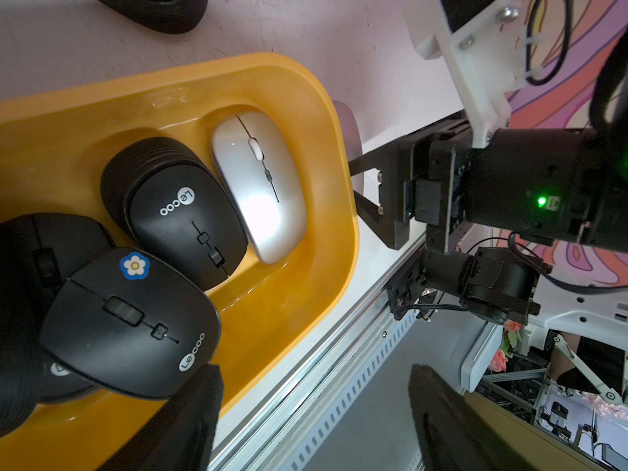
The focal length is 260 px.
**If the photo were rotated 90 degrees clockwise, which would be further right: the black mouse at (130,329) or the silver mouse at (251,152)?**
the silver mouse

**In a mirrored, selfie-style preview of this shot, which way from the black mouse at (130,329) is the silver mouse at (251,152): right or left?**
left

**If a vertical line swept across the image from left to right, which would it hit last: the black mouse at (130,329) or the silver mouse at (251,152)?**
the silver mouse

